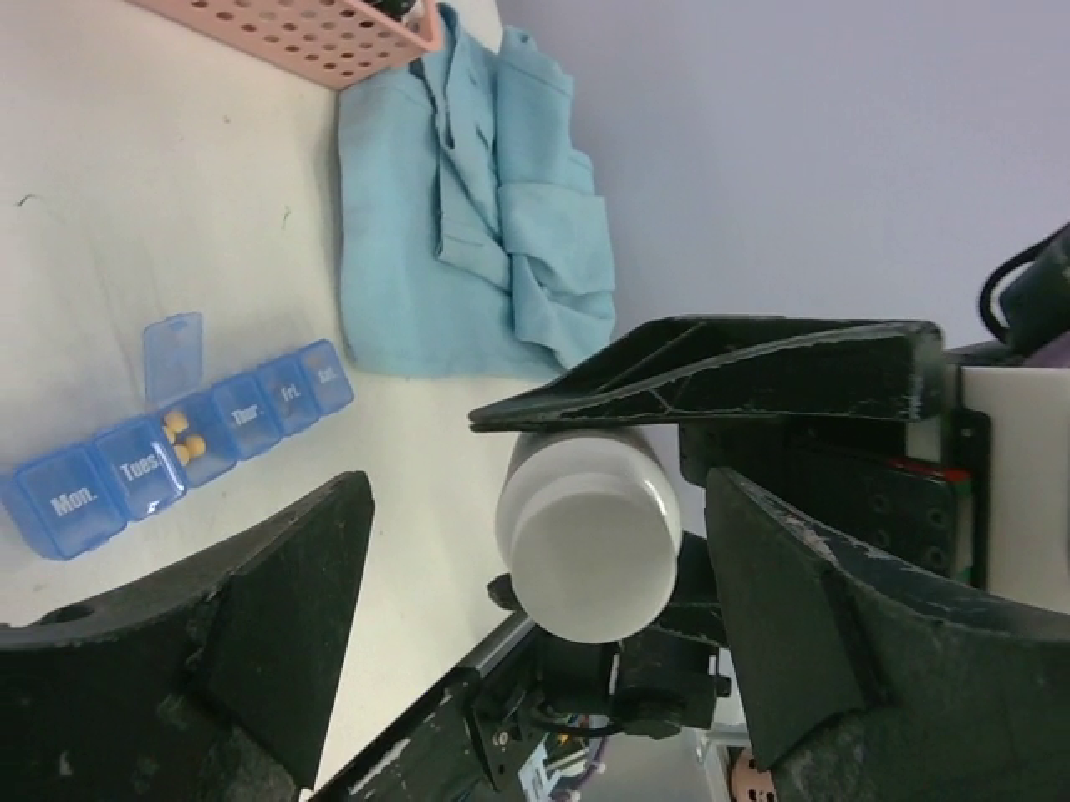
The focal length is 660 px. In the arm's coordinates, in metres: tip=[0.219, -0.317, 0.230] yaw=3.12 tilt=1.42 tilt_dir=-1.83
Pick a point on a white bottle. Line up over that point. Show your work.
White bottle: pixel (589, 533)
Spot straight below the gripper: (60, 568)
Offset right in the image ≈ 0.010 m
Offset up in the image ≈ -0.010 m, ignoring height (the point only appears above the landing spot because of the viewpoint)
Image right, in the arm's axes = (cos(yaw), sin(yaw)) = (cos(3.12), sin(3.12)) = (-1.000, 0.022)
Image up, in the arm's axes = (-sin(yaw), cos(yaw)) = (-0.022, -1.000)
Move = offset right × image right + offset up × image up = 0.010 × (-1.000, 0.022) + (-0.010) × (-0.022, -1.000) = (-0.010, 0.010) m
Goal = tip + move = (0.219, -0.317) + (-0.010, 0.010) = (0.209, -0.307) m
Length of the move = √((-0.010)² + 0.010²) = 0.014 m
Lined up before moving (within 0.02 m)? 0.014 < 0.02, so yes
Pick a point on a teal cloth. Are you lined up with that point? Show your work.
Teal cloth: pixel (477, 254)
Spot straight below the gripper: (60, 568)
Offset right in the image ≈ 0.222 m
Offset up in the image ≈ 0.277 m
Image right, in the arm's axes = (cos(yaw), sin(yaw)) = (cos(3.12), sin(3.12)) = (-1.000, 0.022)
Image up, in the arm's axes = (-sin(yaw), cos(yaw)) = (-0.022, -1.000)
Move = offset right × image right + offset up × image up = 0.222 × (-1.000, 0.022) + 0.277 × (-0.022, -1.000) = (-0.228, -0.272) m
Goal = tip + move = (0.219, -0.317) + (-0.228, -0.272) = (-0.009, -0.589) m
Length of the move = √((-0.228)² + (-0.272)²) = 0.355 m
Lined up (within 0.02 m)? 0.355 ≥ 0.02, so no
